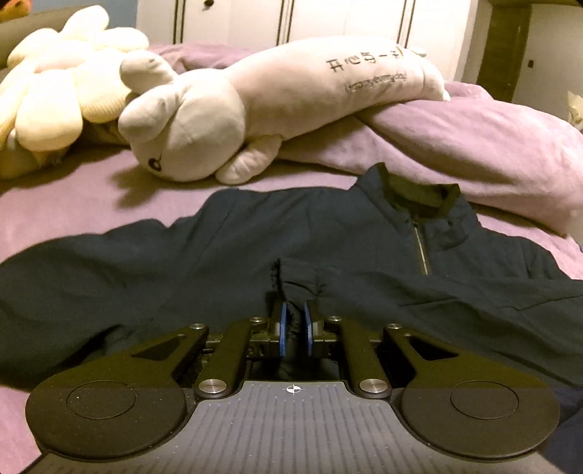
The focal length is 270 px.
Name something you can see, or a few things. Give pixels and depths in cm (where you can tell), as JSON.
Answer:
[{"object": "cream plush", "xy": [55, 102]}, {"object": "zip-front jacket", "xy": [226, 248], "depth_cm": 22.7}, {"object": "long beige plush toy", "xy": [255, 106], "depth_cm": 33.8}]

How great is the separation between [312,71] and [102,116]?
38.0cm

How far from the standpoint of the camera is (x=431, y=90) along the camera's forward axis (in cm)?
44.2

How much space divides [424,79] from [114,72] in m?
0.610

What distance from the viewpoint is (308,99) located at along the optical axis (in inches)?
13.61

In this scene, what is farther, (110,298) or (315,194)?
(315,194)

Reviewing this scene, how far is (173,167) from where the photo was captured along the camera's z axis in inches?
13.34

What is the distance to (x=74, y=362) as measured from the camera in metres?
0.128

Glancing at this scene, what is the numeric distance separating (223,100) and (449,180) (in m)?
0.366

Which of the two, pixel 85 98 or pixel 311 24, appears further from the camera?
pixel 311 24

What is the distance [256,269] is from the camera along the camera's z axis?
22.2 cm

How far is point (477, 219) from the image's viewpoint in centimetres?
32.6

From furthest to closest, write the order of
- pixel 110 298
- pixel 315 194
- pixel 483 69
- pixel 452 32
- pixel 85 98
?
pixel 483 69 → pixel 452 32 → pixel 85 98 → pixel 315 194 → pixel 110 298

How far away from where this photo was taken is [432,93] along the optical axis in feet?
1.464

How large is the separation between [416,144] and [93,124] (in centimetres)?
60.9

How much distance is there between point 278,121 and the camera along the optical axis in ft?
1.197

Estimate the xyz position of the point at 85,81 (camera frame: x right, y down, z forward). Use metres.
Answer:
(-0.398, -0.307, 0.337)

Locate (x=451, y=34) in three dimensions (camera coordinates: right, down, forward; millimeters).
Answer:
(1104, -1442, 1227)
